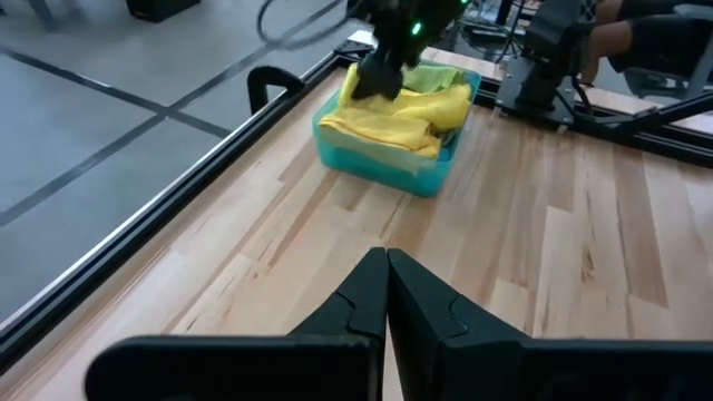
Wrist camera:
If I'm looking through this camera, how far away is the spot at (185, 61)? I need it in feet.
8.0 ft.
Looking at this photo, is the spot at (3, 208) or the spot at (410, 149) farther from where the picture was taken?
The spot at (3, 208).
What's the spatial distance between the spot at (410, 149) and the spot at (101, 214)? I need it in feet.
5.1 ft.
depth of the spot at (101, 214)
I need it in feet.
4.9 ft.
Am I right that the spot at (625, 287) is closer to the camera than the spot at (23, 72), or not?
Yes.
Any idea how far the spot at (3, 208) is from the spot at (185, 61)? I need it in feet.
4.6 ft.
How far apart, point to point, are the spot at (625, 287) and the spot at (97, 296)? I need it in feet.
1.8 ft.
